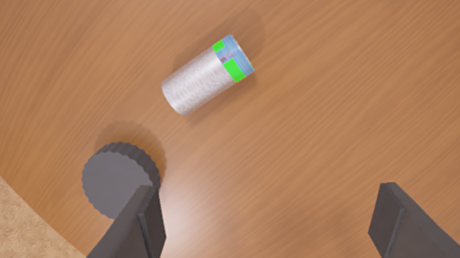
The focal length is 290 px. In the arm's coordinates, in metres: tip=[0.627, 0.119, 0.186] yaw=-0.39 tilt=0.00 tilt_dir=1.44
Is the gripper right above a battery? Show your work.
Battery: at (207, 76)
Where the gripper would land: (256, 123)
Gap right in the picture ≈ -0.029 m
Gap up in the picture ≈ 0.036 m
Picture right, in the arm's axes = (cos(yaw), sin(yaw)) = (cos(-0.39), sin(-0.39)) = (0.925, -0.380)
Picture up, in the arm's axes = (-sin(yaw), cos(yaw)) = (0.380, 0.925)
Move = gap right · picture right + gap up · picture up = -0.029 · (0.925, -0.380) + 0.036 · (0.380, 0.925) = (-0.013, 0.044) m
Goal = tip + move = (0.627, 0.119) + (-0.013, 0.044) = (0.614, 0.163) m
Length of the move = √((-0.013)² + 0.044²) = 0.046 m
Lined up (within 0.02 m)? 0.046 ≥ 0.02, so no
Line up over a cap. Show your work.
Cap: at (117, 176)
Where the gripper would land: (256, 123)
Gap right in the picture ≈ -0.095 m
Gap up in the picture ≈ -0.030 m
Picture right, in the arm's axes = (cos(yaw), sin(yaw)) = (cos(-0.39), sin(-0.39)) = (0.925, -0.380)
Picture up, in the arm's axes = (-sin(yaw), cos(yaw)) = (0.380, 0.925)
Move = gap right · picture right + gap up · picture up = -0.095 · (0.925, -0.380) + (-0.030) · (0.380, 0.925) = (-0.099, 0.008) m
Goal = tip + move = (0.627, 0.119) + (-0.099, 0.008) = (0.528, 0.127) m
Length of the move = √((-0.099)² + 0.008²) = 0.099 m
Lined up already (within 0.02 m)? 0.099 ≥ 0.02, so no
